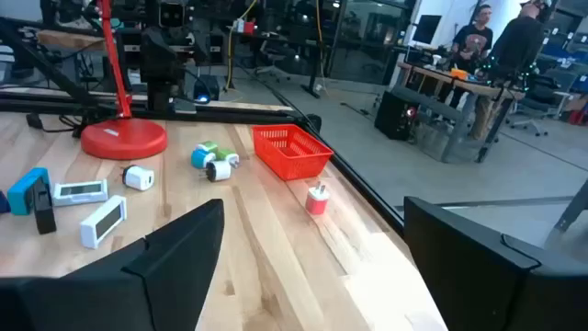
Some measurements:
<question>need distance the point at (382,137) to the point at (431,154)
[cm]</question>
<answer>57.1 cm</answer>
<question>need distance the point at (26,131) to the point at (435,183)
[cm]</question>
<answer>280.2 cm</answer>
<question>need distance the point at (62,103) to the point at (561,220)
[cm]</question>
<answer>322.0 cm</answer>
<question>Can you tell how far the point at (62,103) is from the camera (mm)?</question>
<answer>649 mm</answer>
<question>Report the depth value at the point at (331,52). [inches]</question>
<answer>181.9 in</answer>
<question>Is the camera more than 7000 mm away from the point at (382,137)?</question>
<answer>No</answer>
